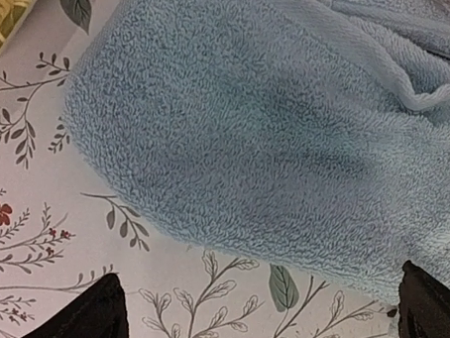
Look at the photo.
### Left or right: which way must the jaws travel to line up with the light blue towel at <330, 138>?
right

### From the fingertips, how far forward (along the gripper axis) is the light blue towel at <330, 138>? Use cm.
5.6 cm

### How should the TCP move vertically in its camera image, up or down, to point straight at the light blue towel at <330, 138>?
up

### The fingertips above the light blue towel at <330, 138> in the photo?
no

